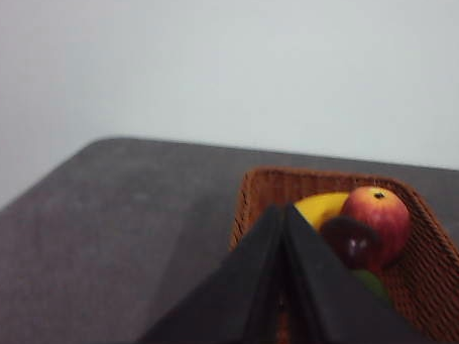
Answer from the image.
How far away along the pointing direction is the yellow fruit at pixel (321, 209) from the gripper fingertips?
12.1 in
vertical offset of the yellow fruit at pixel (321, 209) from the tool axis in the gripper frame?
7.8 in down
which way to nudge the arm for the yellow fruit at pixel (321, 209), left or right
right
